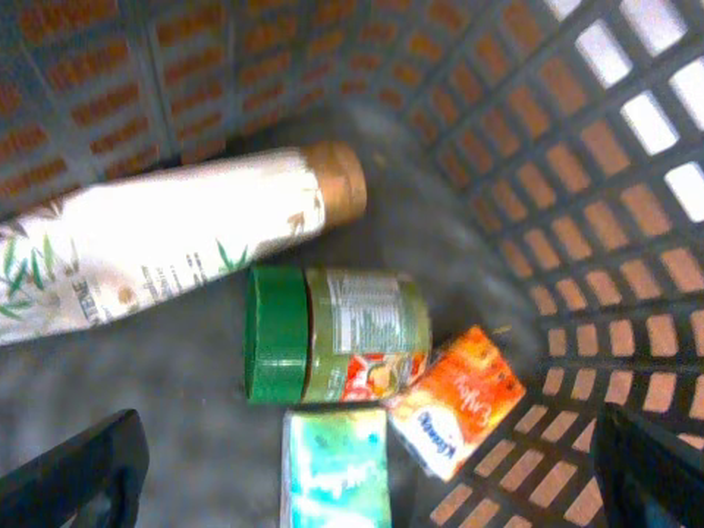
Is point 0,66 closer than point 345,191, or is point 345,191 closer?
point 0,66

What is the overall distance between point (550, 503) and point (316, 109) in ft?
0.811

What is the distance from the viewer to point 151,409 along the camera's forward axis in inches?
9.73

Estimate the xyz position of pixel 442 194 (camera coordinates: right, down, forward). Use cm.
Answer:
(6.0, -4.6, 31.3)

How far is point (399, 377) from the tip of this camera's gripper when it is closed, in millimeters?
135

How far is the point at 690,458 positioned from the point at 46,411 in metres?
0.261

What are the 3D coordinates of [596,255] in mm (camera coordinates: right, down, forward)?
(132, -4, 250)

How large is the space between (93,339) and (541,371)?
0.858ft

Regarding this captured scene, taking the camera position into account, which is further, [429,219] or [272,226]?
[429,219]

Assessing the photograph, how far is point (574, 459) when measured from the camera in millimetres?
232

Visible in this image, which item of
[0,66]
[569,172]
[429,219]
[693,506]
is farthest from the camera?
[429,219]

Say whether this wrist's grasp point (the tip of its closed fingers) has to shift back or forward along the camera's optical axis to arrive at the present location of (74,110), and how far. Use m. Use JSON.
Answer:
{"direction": "forward", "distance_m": 0.076}

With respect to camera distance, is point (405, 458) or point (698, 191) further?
point (405, 458)

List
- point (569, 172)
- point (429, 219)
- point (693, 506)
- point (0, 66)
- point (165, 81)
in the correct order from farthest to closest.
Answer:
point (429, 219)
point (569, 172)
point (165, 81)
point (0, 66)
point (693, 506)

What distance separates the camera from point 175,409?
250mm

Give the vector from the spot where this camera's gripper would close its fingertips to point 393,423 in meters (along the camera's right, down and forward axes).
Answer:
(0.020, 0.054, 0.167)

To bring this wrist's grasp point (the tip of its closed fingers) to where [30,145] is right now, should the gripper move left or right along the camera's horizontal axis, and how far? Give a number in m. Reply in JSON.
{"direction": "left", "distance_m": 0.117}

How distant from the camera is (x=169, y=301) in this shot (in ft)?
0.852

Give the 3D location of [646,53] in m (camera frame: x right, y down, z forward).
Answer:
(0.115, -0.082, 0.180)

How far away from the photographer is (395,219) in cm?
30.8

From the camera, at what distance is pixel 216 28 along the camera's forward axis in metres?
0.180

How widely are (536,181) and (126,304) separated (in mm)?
216

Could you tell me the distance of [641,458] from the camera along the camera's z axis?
0.246 ft

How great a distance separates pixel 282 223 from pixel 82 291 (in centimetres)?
9.4

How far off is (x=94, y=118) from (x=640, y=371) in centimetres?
27.8

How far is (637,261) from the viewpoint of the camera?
9.18 inches

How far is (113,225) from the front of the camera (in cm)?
21.5
